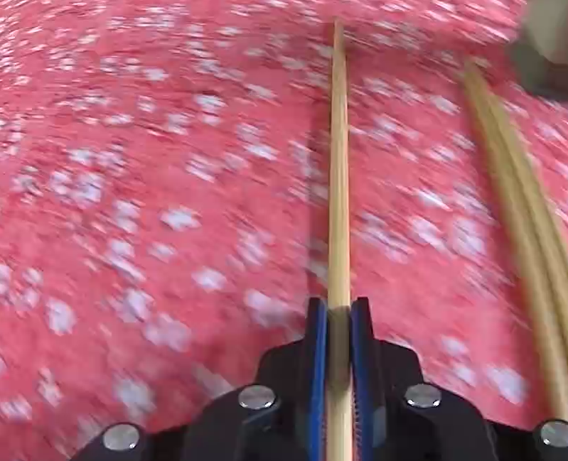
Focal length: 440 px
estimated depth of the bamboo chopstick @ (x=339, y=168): 6 inches
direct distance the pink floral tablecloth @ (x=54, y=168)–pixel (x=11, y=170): 1 inch
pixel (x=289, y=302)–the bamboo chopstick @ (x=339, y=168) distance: 2 inches
